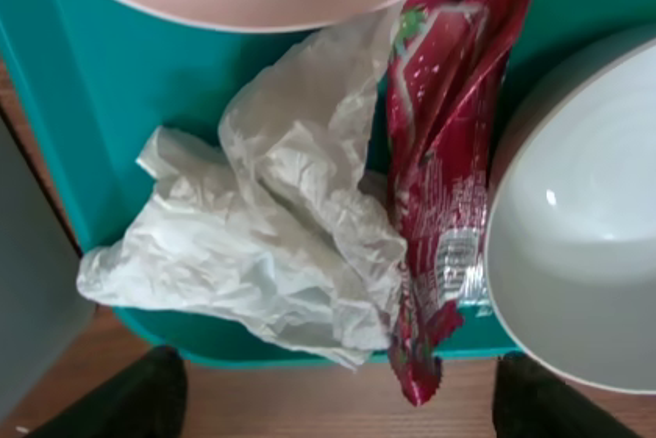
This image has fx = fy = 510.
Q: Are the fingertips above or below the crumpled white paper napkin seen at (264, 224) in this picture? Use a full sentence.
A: In the picture, the fingertips are below the crumpled white paper napkin seen at (264, 224).
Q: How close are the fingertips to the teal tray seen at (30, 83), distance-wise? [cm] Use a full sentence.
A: The distance from the fingertips to the teal tray seen at (30, 83) is 14.0 centimetres.
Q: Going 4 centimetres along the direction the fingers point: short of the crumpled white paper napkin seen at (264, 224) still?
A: yep
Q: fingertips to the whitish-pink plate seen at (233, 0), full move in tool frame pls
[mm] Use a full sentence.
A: Move the gripper 31 millimetres left, 57 millimetres up and 88 millimetres forward.
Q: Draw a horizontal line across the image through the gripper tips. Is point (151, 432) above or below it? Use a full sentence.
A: Point (151, 432) appears below the gripper tips in the image.
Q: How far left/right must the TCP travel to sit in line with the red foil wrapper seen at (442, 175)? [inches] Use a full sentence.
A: Relative to the jaws, the side-to-side position of the red foil wrapper seen at (442, 175) is 1.3 inches right.
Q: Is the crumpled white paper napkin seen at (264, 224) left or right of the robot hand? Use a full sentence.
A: To line up with the crumpled white paper napkin seen at (264, 224), the gripper must shift left.
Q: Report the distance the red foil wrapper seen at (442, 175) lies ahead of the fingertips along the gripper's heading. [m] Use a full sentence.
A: Along where the gripper points, the separation between its tips and the red foil wrapper seen at (442, 175) is 0.084 metres.
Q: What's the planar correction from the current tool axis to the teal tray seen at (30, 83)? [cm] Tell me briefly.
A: Go 10.1 centimetres left and 3.2 centimetres up.
